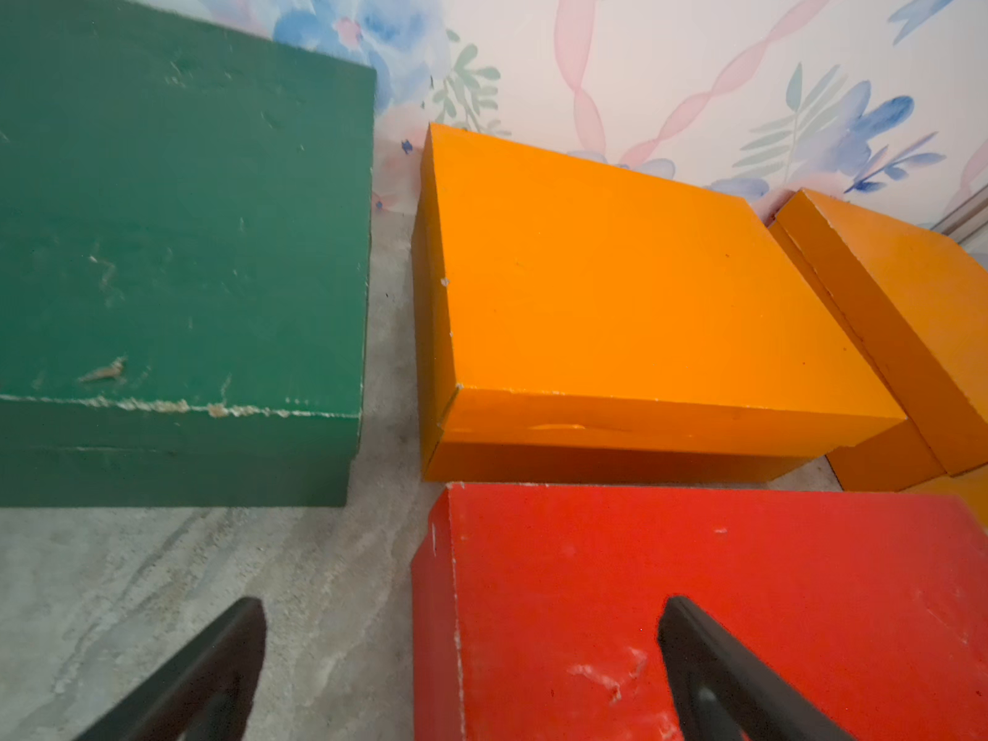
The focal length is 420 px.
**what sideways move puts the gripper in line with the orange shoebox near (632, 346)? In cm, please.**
For the orange shoebox near (632, 346): 10.3 cm right.

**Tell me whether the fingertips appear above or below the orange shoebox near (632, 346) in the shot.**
The fingertips appear below the orange shoebox near (632, 346) in the shot.

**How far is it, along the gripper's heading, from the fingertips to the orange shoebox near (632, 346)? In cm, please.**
Close to 17.4 cm.

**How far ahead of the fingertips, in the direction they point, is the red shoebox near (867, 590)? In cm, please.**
7.5 cm forward.

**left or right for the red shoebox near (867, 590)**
Pretty sure it's right.

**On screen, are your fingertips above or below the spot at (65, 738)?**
The fingertips appear above the spot at (65, 738) in the image.

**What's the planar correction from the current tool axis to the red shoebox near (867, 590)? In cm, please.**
Move 19.6 cm right and 9.0 cm down.

